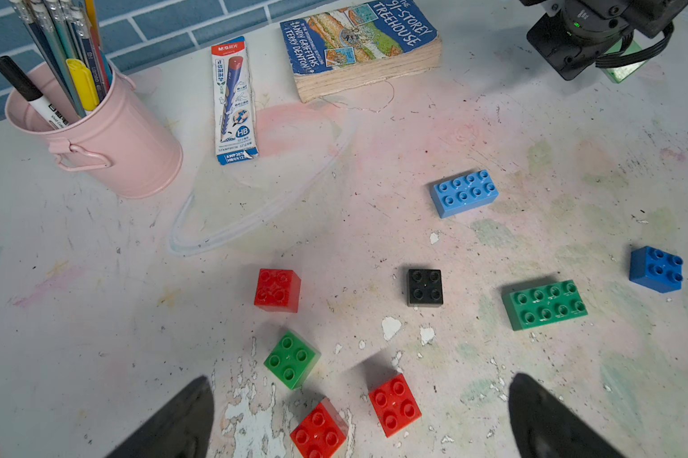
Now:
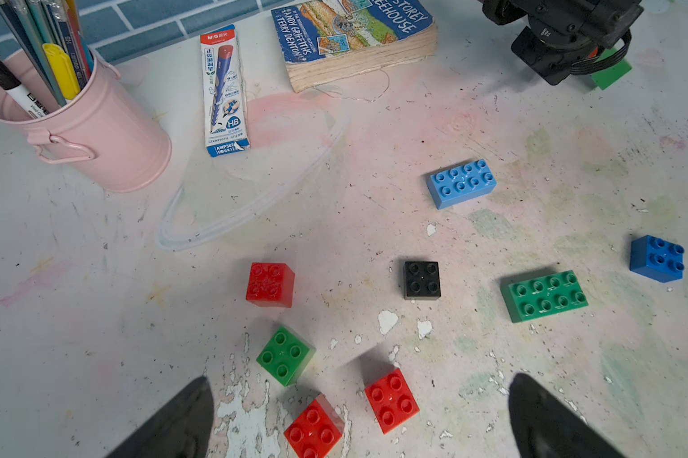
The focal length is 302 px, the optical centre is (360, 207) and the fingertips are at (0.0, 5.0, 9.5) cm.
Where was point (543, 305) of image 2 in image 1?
[543, 313]
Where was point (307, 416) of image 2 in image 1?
[313, 419]
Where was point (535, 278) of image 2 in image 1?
[536, 287]
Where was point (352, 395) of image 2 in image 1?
[356, 399]
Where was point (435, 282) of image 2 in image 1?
[438, 290]
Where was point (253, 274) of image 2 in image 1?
[261, 280]
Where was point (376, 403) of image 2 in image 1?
[380, 407]
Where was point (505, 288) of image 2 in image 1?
[507, 297]
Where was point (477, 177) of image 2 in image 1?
[479, 187]
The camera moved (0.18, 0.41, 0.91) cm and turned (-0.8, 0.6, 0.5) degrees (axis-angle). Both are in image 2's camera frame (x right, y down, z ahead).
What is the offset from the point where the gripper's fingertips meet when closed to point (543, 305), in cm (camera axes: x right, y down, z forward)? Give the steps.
Match in image 1: (543, 313)
Lens distortion: small
Corrected for the turn = (543, 313) rotated by (0.8, -0.6, -0.5) degrees = (539, 306)
Disparity in x = 539 − 543 = -4 px, too small to triangulate
Depth by eye ≈ 27.2 cm
Right of the camera ≈ 16.5 cm
Down from the camera ≈ 8.2 cm
From the fingertips = (right, down, depth) − fingertips = (16.5, 8.2, 27.2) − (0.0, 5.0, 9.5) = (16.5, 3.2, 17.7) cm
Is that point where the fingertips would close? no
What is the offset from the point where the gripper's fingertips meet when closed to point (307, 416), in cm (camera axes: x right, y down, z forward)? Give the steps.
Match in image 1: (313, 419)
Lens distortion: small
Corrected for the turn = (313, 419) rotated by (0.8, -0.6, -0.5) degrees = (312, 414)
Disparity in x = 312 − 307 = 5 px, too small to triangulate
Depth by eye ≈ 22.9 cm
Right of the camera ≈ -4.0 cm
Down from the camera ≈ 14.7 cm
From the fingertips = (right, down, depth) − fingertips = (-4.0, 14.7, 22.9) − (0.0, 5.0, 9.5) = (-4.0, 9.7, 13.4) cm
Is that point where the fingertips would close? no
